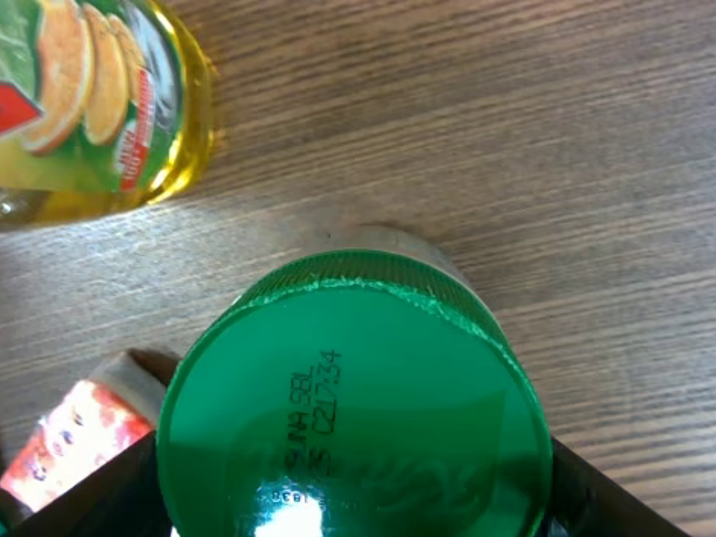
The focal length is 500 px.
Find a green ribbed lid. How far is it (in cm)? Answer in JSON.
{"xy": [352, 429], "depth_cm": 7.2}
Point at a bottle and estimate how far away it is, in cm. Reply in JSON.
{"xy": [41, 98], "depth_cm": 8.5}
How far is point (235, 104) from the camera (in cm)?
15.4
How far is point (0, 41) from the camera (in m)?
0.07
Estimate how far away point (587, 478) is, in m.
0.07
